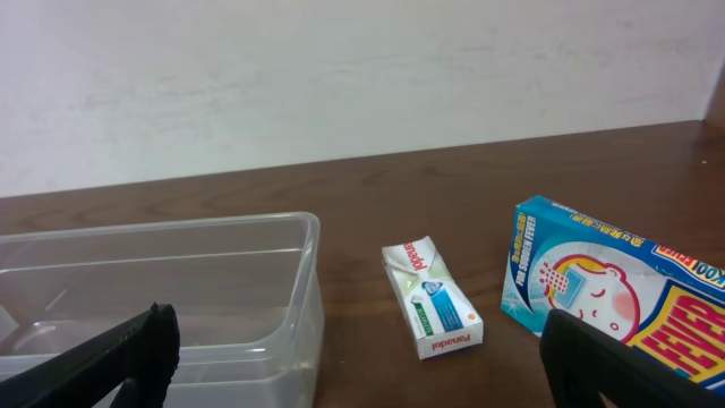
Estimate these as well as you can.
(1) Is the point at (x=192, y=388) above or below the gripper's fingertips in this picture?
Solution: In the picture, the point at (x=192, y=388) is below the gripper's fingertips.
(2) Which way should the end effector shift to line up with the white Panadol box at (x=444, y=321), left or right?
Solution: Right, no doubt.
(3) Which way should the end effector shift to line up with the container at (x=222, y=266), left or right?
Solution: Left, no doubt.
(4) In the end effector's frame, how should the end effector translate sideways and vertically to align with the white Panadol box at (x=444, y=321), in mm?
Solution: The gripper should go 62 millimeters right and 120 millimeters down.
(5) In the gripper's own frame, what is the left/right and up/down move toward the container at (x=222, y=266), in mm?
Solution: To line the gripper up with the container at (x=222, y=266) in its own frame, it should move 120 millimeters left and 112 millimeters down.
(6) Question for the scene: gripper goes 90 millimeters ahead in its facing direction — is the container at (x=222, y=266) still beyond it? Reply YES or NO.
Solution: YES
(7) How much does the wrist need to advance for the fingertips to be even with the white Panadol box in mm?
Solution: About 138 millimeters along the axis.
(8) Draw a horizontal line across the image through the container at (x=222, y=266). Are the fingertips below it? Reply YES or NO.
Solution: YES.
